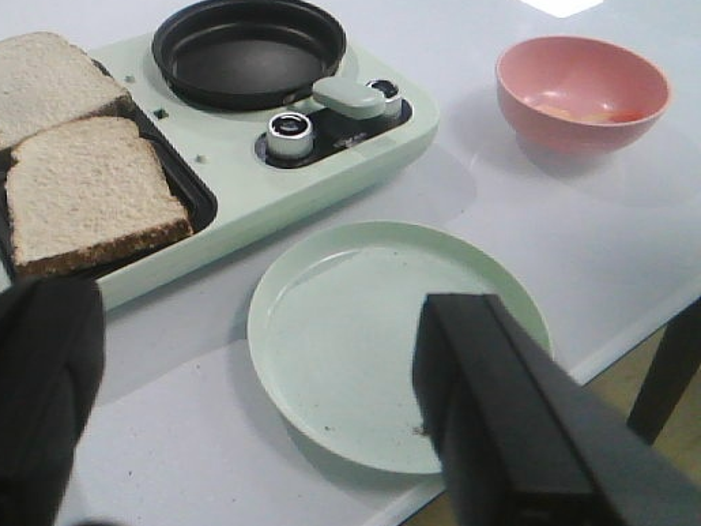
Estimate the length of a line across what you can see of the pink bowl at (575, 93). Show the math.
Real size ≈ 13.4 cm
Edge pixels: (498, 94), (670, 94)
Size in the image = 670 − 498 = 172 px
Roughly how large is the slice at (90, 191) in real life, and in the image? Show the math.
Real size ≈ 10.0 cm
Edge pixels: (10, 212), (162, 173)
Size in the image = √((162 − 10)² + (212 − 173)²) = 157 px
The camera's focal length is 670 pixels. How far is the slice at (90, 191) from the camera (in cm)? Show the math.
Distance from the camera = focal length × real size ÷ size in the image = 670 × 10.0 ÷ 157 = 42.7 cm
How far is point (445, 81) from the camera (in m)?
0.655
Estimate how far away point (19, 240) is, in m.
0.411
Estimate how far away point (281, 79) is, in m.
0.565
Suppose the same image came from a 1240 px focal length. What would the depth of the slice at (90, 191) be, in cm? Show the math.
Distance from the camera = focal length × real size ÷ size in the image = 1240 × 10.0 ÷ 157 = 79.0 cm
